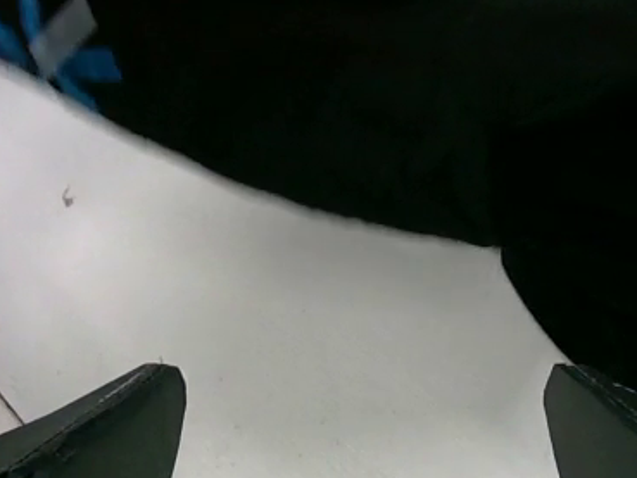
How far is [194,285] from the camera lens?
0.502 meters

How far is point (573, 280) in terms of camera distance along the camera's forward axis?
1.291 ft

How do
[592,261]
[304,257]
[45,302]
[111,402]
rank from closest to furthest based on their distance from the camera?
[111,402]
[592,261]
[304,257]
[45,302]

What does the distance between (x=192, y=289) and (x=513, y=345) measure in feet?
0.762

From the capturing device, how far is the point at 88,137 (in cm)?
59.3

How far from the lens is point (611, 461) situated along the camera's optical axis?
10.6cm

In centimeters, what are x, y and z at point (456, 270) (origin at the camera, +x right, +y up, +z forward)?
(9.2, -2.1, 44.6)

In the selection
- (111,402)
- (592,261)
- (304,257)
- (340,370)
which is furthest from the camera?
(304,257)

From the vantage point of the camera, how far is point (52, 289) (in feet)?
1.774

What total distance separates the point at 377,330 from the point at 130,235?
215 mm

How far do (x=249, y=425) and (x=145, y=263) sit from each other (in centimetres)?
15.5

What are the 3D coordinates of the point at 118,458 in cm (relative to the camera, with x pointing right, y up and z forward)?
(-3.3, -3.6, 11.2)

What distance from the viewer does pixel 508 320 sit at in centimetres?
42.2

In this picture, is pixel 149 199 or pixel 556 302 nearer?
pixel 556 302

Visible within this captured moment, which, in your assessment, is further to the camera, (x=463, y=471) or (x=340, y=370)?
(x=340, y=370)

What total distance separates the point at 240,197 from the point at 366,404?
187 mm

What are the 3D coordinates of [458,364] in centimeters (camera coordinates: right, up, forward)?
(8.8, -7.9, 42.0)

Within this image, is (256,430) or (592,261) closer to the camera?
(592,261)

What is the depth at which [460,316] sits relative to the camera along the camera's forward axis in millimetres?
432

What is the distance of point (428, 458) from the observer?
0.403 metres

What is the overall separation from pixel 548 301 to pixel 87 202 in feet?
1.213

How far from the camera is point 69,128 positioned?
604mm

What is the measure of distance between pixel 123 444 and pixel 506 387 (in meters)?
0.331
